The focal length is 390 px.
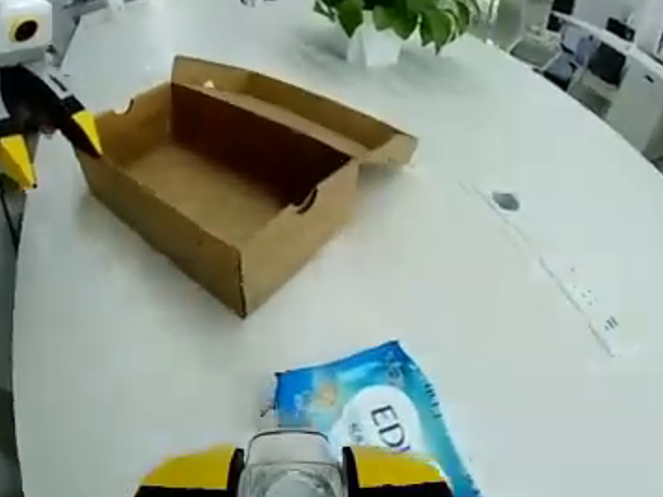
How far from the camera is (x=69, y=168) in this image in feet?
1.512

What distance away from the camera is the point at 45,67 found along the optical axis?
0.864ft

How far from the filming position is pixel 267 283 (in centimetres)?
33.1

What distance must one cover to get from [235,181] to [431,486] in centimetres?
41.7

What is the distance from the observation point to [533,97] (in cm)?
76.3

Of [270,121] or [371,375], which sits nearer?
[371,375]

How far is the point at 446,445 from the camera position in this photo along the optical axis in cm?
23.6

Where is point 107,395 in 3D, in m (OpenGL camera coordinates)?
(-0.181, -0.119, -0.265)

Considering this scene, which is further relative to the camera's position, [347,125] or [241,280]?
[347,125]

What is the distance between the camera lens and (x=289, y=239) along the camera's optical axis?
1.055ft

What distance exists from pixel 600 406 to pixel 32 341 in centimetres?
55.4

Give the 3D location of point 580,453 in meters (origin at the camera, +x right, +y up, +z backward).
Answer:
(0.230, -0.176, -0.265)

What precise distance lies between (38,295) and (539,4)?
5.904m

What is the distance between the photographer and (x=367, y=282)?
37.1cm

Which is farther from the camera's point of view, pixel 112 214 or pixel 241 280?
pixel 112 214

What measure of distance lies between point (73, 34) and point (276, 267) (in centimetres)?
130.2

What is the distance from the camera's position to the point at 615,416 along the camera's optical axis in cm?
28.9

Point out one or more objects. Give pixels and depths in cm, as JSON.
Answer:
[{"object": "blue wet-wipe pack", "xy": [375, 429], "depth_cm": 23.7}, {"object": "shoe box", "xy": [235, 181], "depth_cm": 44.9}]
